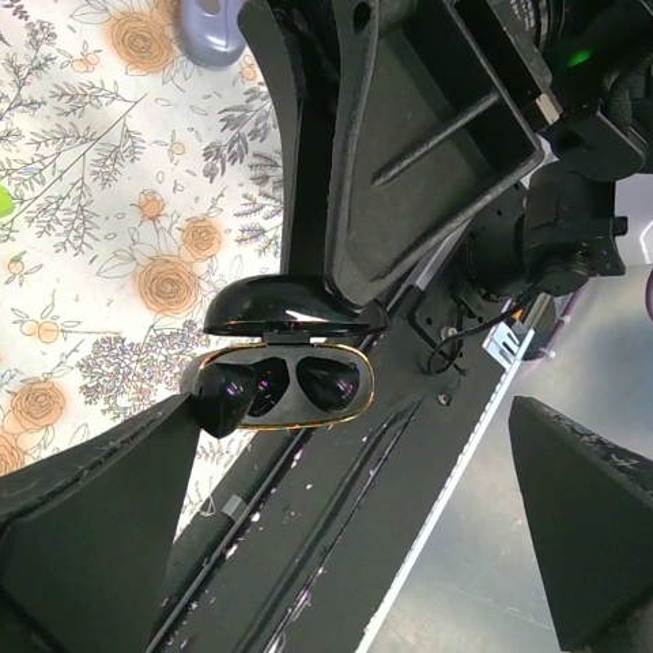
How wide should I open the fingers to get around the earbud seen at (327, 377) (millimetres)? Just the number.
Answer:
16
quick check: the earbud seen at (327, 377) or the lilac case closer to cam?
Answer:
earbud
